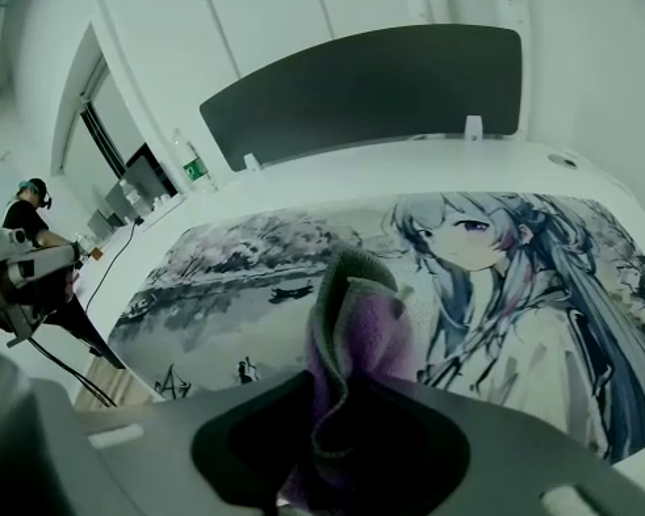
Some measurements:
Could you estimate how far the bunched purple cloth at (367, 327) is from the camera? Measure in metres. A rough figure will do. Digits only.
0.10
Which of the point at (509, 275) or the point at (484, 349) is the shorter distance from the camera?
point at (484, 349)
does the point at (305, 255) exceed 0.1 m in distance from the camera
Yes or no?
yes
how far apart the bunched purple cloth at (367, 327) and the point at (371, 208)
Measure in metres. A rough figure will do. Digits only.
0.19
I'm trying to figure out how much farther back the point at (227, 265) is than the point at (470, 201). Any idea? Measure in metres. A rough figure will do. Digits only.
0.05
